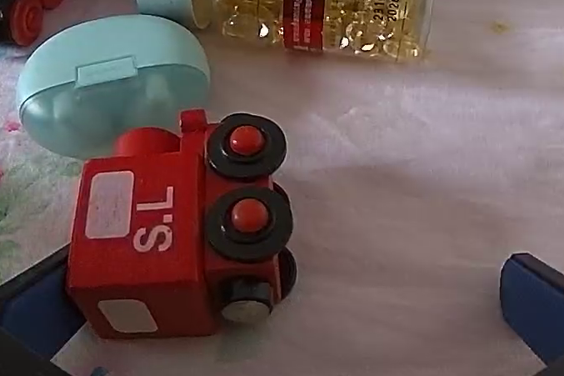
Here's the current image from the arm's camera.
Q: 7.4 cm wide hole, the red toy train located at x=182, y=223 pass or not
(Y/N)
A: Y.
